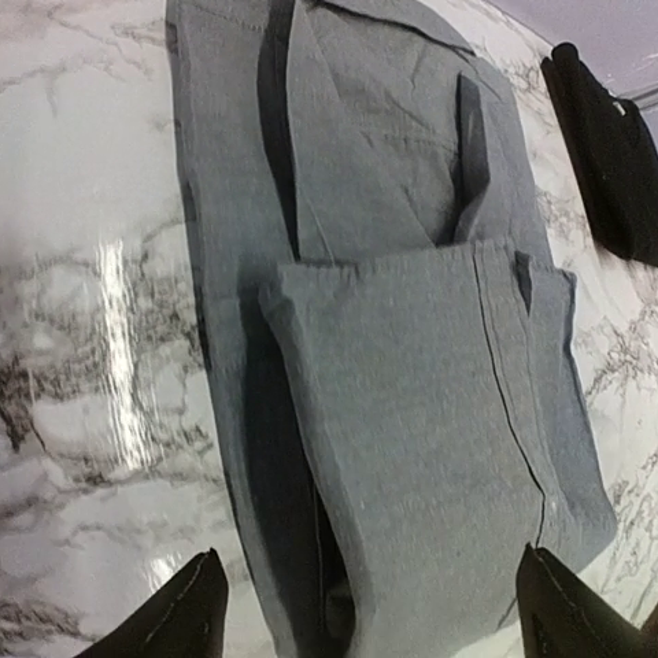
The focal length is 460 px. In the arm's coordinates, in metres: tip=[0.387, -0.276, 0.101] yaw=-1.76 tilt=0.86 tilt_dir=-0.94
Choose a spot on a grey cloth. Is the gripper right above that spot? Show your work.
Grey cloth: at (351, 144)
Going straight down, the gripper lands at: (224, 507)
Gap right in the picture ≈ 0.052 m
Gap up in the picture ≈ 0.163 m
Picture right, in the arm's axes = (cos(yaw), sin(yaw)) = (cos(-1.76), sin(-1.76)) = (-0.188, -0.982)
Picture up, in the arm's axes = (-sin(yaw), cos(yaw)) = (0.982, -0.188)
Move = gap right × picture right + gap up × picture up = 0.052 × (-0.188, -0.982) + 0.163 × (0.982, -0.188) = (0.150, -0.082) m
New position = tip + move = (0.387, -0.276) + (0.150, -0.082) = (0.537, -0.358) m
Distance to move = √(0.150² + (-0.082)²) = 0.171 m
Lined up (within 0.02 m)? 0.171 ≥ 0.02, so no
